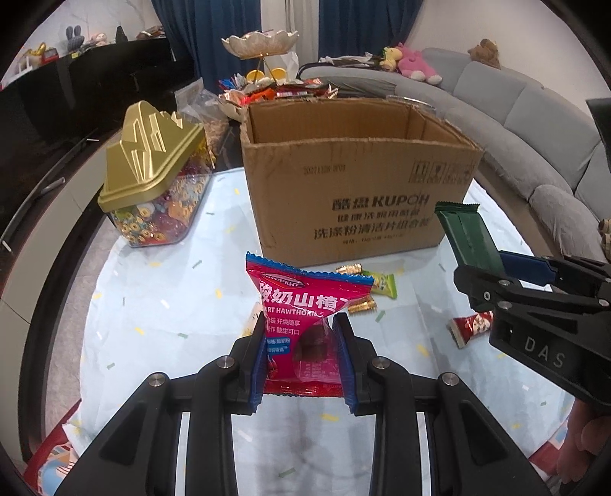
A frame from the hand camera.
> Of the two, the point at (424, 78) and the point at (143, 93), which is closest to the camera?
The point at (143, 93).
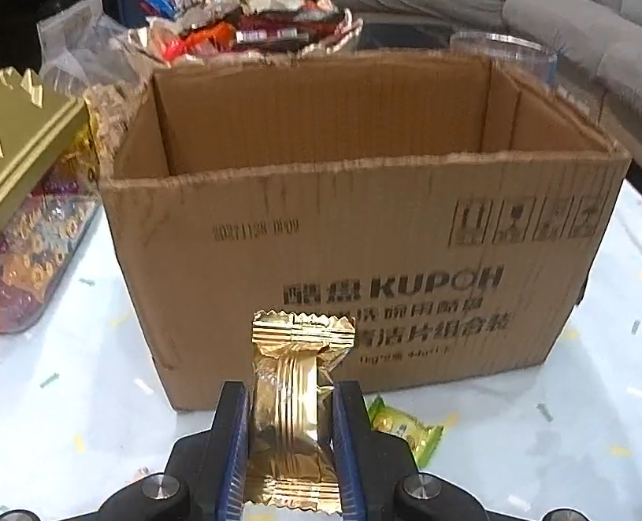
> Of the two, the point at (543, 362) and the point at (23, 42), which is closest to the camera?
The point at (543, 362).
